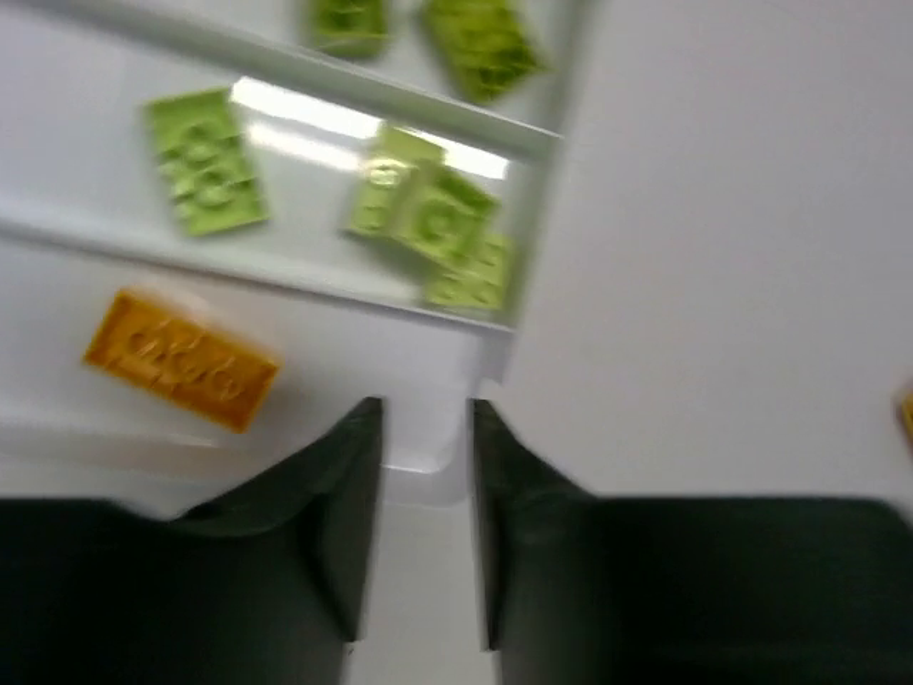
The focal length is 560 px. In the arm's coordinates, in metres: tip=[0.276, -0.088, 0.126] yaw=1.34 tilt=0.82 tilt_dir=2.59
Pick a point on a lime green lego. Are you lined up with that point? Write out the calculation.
Lime green lego: pixel (204, 164)
Going straight down, the gripper lands at: (356, 359)
Offset right in the picture ~ -0.059 m
Offset up in the picture ~ 0.077 m
Picture right, in the arm's axes = (cos(yaw), sin(yaw)) = (cos(1.34), sin(1.34)) = (0.229, 0.973)
Picture up, in the arm's axes = (-sin(yaw), cos(yaw)) = (-0.973, 0.229)
Move = offset right * picture right + offset up * picture up = -0.059 * (0.229, 0.973) + 0.077 * (-0.973, 0.229) = (-0.088, -0.040) m
Target = tip + move = (0.276, -0.088) + (-0.088, -0.040) = (0.188, -0.128) m
Distance to move = sqrt((-0.088)**2 + (-0.040)**2) = 0.097 m
Lined up (within 0.02 m)? 0.097 >= 0.02, so no
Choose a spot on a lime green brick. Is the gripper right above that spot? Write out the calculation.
Lime green brick: pixel (397, 150)
Going straight down, the gripper lands at: (356, 359)
Offset right in the picture ~ 0.014 m
Offset up in the picture ~ 0.086 m
Picture right, in the arm's axes = (cos(yaw), sin(yaw)) = (cos(1.34), sin(1.34)) = (0.229, 0.973)
Picture up, in the arm's axes = (-sin(yaw), cos(yaw)) = (-0.973, 0.229)
Move = offset right * picture right + offset up * picture up = 0.014 * (0.229, 0.973) + 0.086 * (-0.973, 0.229) = (-0.080, 0.033) m
Target = tip + move = (0.276, -0.088) + (-0.080, 0.033) = (0.196, -0.055) m
Distance to move = sqrt((-0.080)**2 + 0.033**2) = 0.087 m
Lined up (within 0.02 m)? 0.087 >= 0.02, so no
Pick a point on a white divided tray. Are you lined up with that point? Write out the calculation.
White divided tray: pixel (90, 229)
Going straight down, the gripper lands at: (356, 359)
Offset right in the picture ~ -0.102 m
Offset up in the picture ~ 0.054 m
Picture right, in the arm's axes = (cos(yaw), sin(yaw)) = (cos(1.34), sin(1.34)) = (0.229, 0.973)
Picture up, in the arm's axes = (-sin(yaw), cos(yaw)) = (-0.973, 0.229)
Move = offset right * picture right + offset up * picture up = -0.102 * (0.229, 0.973) + 0.054 * (-0.973, 0.229) = (-0.076, -0.087) m
Target = tip + move = (0.276, -0.088) + (-0.076, -0.087) = (0.200, -0.175) m
Distance to move = sqrt((-0.076)**2 + (-0.087)**2) = 0.116 m
Lined up (within 0.02 m)? 0.116 >= 0.02, so no
